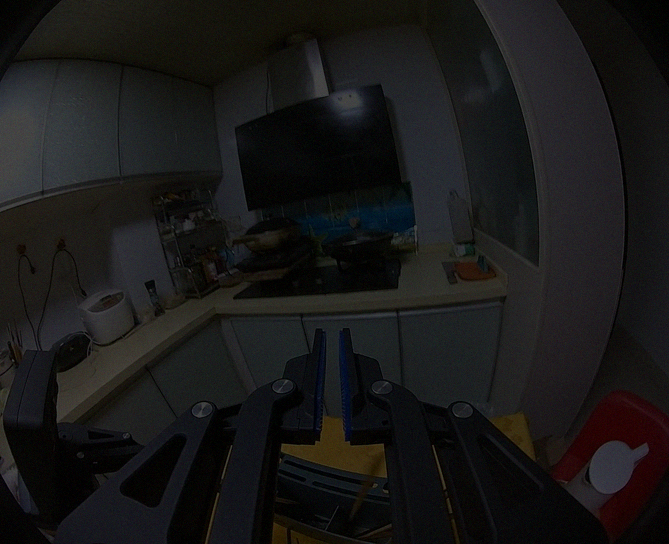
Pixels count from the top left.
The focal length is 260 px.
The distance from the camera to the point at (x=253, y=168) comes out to 1284 millimeters.
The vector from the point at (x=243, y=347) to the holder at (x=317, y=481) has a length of 992 millimeters.
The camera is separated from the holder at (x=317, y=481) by 223 millimeters.
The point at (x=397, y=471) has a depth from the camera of 46 millimeters.
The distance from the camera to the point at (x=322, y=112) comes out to 1098 millimeters.
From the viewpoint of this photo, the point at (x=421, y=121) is 1102 millimeters away.
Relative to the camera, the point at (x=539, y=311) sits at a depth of 478 millimeters.
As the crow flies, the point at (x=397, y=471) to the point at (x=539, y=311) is 660 millimeters.
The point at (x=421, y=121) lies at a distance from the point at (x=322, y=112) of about 510 millimeters.
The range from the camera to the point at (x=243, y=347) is 1126 millimeters.
